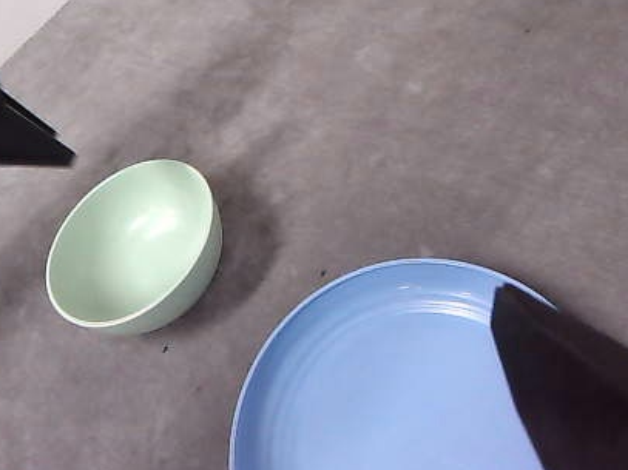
If someone blew on the bowl at pixel x=135, y=242 from the side facing the middle of the photo, which way would it drift in the image, left or right?
(A) left (B) right
(A)
If this photo were printed on thin paper and viewed from the front, which side would the bowl at pixel x=135, y=242 be on, right or left?
(A) right (B) left
(B)
